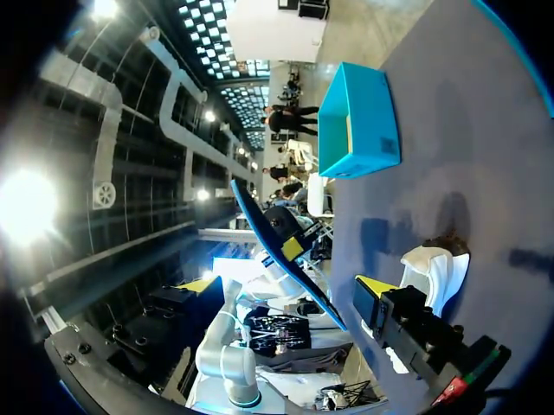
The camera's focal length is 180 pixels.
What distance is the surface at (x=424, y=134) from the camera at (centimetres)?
Somewhere near 28.3 centimetres.
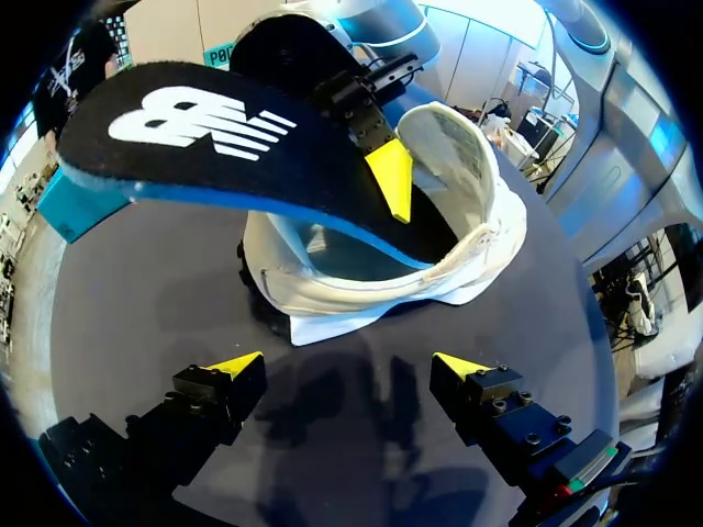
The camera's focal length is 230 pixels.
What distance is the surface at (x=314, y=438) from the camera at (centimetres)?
Somewhere near 14.8 centimetres.
